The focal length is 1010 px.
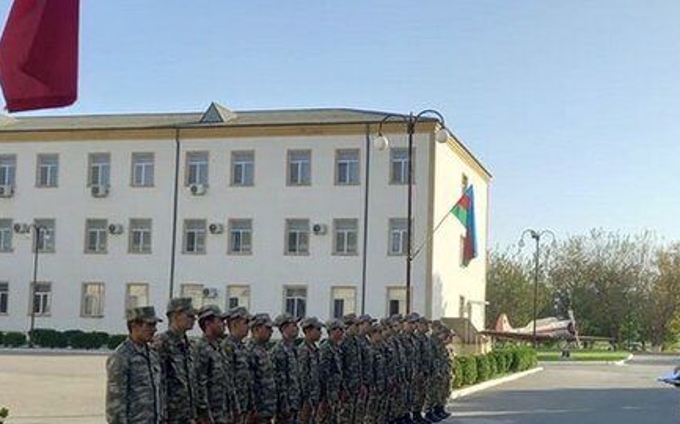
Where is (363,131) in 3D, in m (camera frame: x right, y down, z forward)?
(1.15, -3.84, 48.11)

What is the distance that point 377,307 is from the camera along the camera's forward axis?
153 feet

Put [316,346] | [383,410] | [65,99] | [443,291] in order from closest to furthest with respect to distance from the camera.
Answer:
1. [65,99]
2. [316,346]
3. [383,410]
4. [443,291]

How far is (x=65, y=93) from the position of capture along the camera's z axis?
8302 millimetres

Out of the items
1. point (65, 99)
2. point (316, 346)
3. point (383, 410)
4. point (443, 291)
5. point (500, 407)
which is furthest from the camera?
point (443, 291)

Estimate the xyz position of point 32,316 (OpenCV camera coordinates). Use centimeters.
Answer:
(-1540, 529, 5246)

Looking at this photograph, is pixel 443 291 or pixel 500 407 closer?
pixel 500 407

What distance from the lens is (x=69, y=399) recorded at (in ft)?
70.0

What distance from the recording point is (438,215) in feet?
154

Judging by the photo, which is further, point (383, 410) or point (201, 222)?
point (201, 222)

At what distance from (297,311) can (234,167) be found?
25.9 ft

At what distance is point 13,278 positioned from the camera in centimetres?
5332

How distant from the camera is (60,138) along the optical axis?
53.4m

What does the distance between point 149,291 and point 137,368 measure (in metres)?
43.9

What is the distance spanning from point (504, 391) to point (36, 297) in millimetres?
32804

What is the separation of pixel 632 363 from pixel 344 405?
132 feet

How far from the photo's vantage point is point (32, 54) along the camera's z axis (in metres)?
8.15

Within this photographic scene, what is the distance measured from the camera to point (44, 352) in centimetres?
4685

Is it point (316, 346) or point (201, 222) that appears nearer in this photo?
point (316, 346)

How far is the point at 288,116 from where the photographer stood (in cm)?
5298

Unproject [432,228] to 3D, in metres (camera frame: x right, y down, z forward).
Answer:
(4.29, 0.76, 46.40)

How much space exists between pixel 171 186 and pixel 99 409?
3244 centimetres

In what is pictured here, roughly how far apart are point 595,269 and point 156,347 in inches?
2861
